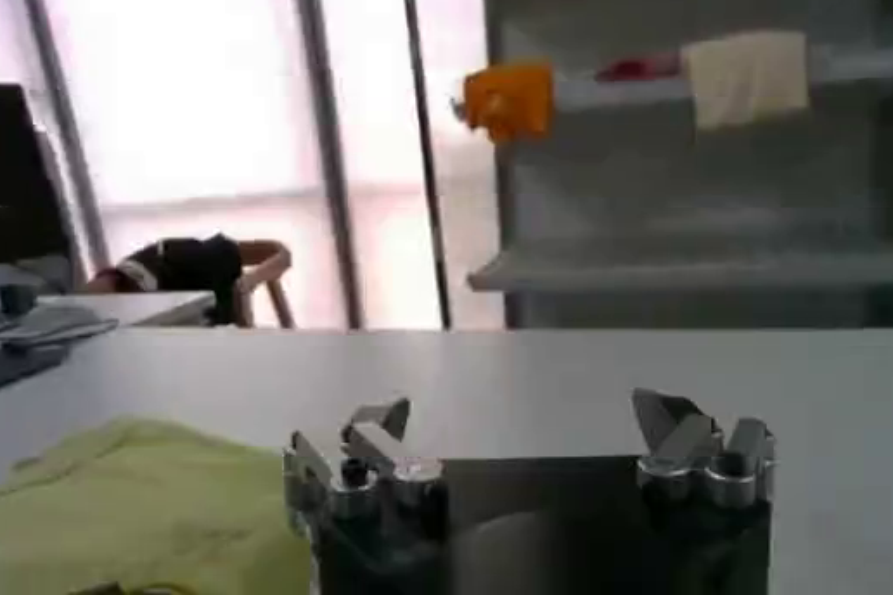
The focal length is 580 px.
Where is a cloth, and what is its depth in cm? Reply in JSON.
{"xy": [743, 68], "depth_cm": 101.1}
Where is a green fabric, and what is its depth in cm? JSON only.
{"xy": [147, 502], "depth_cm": 38.2}
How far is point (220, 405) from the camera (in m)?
0.54
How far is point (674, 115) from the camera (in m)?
1.39
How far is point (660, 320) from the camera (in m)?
1.50
